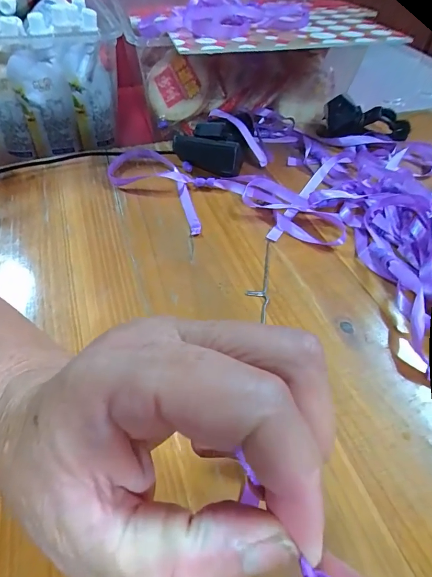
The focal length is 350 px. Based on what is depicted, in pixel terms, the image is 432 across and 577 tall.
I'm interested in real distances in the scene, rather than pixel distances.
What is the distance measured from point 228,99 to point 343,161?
0.521ft

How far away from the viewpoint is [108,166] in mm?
367

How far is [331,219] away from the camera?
31.7 centimetres

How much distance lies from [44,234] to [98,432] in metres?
0.255

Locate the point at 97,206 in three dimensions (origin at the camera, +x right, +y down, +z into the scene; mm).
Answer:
(-109, -76, 320)

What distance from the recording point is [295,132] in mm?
421

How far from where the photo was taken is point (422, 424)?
0.197m

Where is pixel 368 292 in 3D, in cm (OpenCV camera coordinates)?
(11.6, 0.3, 26.3)

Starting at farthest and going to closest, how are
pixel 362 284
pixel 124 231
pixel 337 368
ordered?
1. pixel 124 231
2. pixel 362 284
3. pixel 337 368

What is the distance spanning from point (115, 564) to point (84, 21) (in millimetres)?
477

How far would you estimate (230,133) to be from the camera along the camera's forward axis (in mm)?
337

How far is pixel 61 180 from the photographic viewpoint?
0.350m

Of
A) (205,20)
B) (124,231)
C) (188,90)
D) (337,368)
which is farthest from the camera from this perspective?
(188,90)

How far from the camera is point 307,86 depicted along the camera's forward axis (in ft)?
1.520

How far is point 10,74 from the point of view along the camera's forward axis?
0.372m

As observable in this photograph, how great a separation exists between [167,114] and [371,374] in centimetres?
38.4

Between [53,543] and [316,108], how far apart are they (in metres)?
0.531

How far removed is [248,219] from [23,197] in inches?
8.53

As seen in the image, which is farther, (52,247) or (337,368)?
(52,247)

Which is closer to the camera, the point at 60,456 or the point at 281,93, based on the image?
the point at 60,456

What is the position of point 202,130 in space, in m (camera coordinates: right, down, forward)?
(-0.013, -0.157, 0.344)

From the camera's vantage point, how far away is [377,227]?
0.992 ft

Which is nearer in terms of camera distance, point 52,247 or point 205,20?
point 52,247
